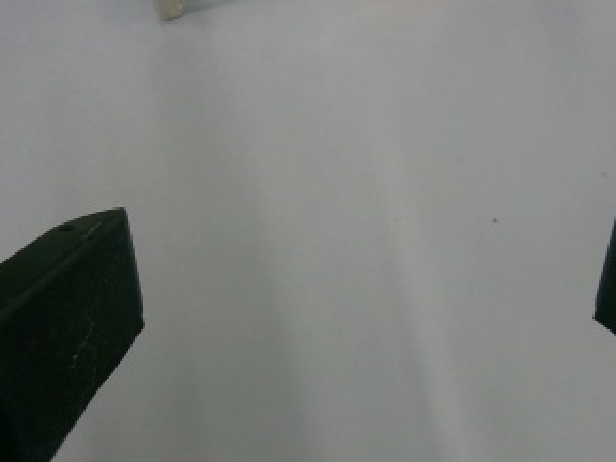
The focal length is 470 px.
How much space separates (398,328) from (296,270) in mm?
55

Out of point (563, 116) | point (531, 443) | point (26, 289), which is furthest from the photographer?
point (563, 116)

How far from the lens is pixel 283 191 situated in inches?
8.96

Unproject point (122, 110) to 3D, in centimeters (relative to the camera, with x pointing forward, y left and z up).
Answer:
(24.0, 9.3, 6.1)

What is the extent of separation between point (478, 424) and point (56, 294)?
0.634 ft

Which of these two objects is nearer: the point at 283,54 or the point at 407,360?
the point at 407,360

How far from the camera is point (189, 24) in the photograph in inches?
9.63

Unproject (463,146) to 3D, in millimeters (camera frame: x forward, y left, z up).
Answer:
(224, -76, 41)

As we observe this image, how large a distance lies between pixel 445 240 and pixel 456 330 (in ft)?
0.138

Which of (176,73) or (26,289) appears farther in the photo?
(176,73)

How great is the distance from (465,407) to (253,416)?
9.6cm

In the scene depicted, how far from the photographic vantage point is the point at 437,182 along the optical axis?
0.222 meters

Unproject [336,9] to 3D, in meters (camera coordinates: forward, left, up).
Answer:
(0.240, -0.015, 0.115)

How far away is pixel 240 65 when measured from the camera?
23.9cm

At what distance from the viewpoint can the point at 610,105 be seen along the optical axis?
8.73 inches

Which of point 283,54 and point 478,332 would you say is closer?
point 478,332

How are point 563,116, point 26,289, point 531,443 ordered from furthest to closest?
1. point 563,116
2. point 531,443
3. point 26,289

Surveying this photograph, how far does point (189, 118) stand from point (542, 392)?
213 millimetres

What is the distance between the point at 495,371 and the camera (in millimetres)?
207

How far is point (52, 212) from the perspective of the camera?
235 millimetres

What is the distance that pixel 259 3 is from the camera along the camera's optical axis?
244 millimetres

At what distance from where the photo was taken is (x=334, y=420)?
0.209 m

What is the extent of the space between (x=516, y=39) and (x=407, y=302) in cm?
14.5
